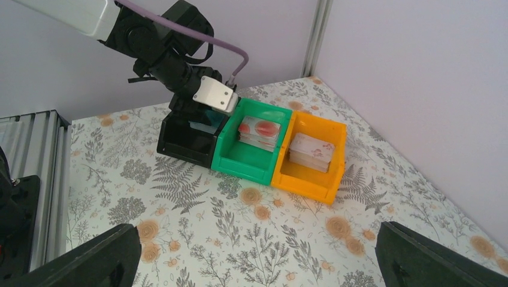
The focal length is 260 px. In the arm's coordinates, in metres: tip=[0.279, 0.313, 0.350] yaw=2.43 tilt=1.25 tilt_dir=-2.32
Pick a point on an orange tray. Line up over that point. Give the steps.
Orange tray: at (305, 183)
Spot straight below the gripper: below the picture
Error right in the picture ≈ 0.114 m
Error up in the picture ≈ 0.253 m
Picture right, in the arm's axes = (cos(yaw), sin(yaw)) = (cos(2.43), sin(2.43)) = (-0.757, 0.653)
Picture up, in the arm's axes = (-sin(yaw), cos(yaw)) = (-0.653, -0.757)
Move = error right × picture right + error up × picture up = 0.114 × (-0.757, 0.653) + 0.253 × (-0.653, -0.757) = (-0.252, -0.117) m
Target = tip + move = (0.279, 0.313) + (-0.252, -0.117) = (0.027, 0.196) m
Distance to move = √((-0.252)² + (-0.117)²) = 0.278 m
Lined up before the move (within 0.02 m)? 0.278 ≥ 0.02, so no
